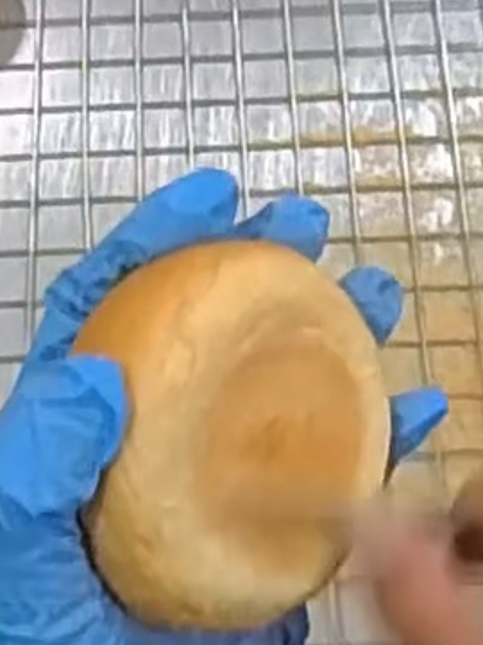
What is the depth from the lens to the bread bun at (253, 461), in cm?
26.0
